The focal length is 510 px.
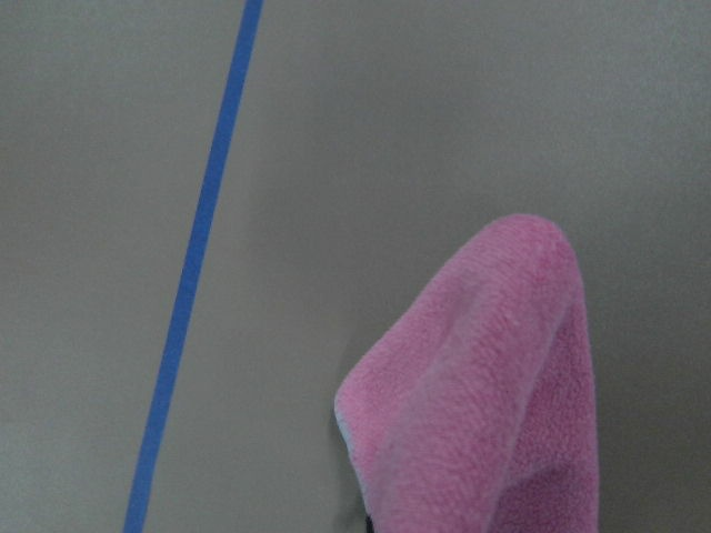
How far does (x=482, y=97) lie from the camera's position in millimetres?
225

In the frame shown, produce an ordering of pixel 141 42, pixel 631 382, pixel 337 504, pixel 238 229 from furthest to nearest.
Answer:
pixel 141 42 > pixel 238 229 > pixel 337 504 > pixel 631 382

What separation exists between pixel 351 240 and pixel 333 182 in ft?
0.09

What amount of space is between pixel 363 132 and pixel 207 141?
0.08 metres

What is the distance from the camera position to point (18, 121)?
0.938 feet

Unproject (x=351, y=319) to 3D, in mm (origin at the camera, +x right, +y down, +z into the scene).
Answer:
(-2, 24, 228)

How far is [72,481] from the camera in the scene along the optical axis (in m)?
0.25

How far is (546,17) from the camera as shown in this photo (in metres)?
0.22

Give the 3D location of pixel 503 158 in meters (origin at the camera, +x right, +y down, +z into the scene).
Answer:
(0.063, -0.046, 0.220)

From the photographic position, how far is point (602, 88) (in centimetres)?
21.4

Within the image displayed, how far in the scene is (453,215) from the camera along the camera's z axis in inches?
8.77

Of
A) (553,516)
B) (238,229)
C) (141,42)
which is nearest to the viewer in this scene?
(553,516)

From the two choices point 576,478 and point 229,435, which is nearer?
point 576,478

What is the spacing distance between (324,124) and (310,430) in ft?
0.46

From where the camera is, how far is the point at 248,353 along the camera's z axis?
0.24m

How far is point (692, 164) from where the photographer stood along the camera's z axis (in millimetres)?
203

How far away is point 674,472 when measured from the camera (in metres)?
0.19

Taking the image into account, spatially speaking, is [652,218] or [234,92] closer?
[652,218]

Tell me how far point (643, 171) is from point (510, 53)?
0.247ft

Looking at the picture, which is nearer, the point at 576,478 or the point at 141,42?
the point at 576,478

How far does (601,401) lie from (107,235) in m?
0.24

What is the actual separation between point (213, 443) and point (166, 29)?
211 mm

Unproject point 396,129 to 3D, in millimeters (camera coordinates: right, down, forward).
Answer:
(18, -62, 233)
